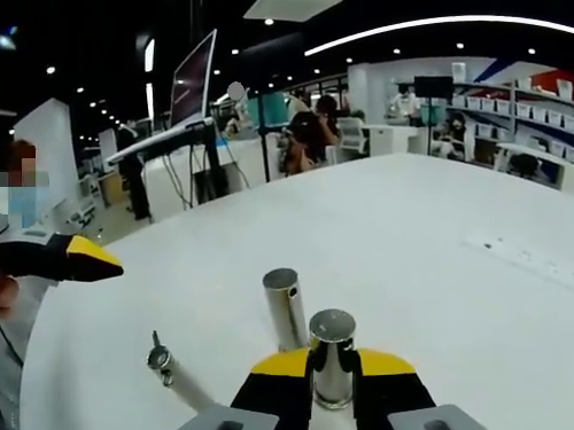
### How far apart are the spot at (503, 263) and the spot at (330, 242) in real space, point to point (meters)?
0.213 m

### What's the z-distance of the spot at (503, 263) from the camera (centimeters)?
18.7 cm

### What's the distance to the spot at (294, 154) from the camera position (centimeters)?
223.5 cm

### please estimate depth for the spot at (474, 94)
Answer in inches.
135.2 in

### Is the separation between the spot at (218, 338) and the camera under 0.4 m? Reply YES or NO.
YES

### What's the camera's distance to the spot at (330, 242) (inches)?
11.3 in

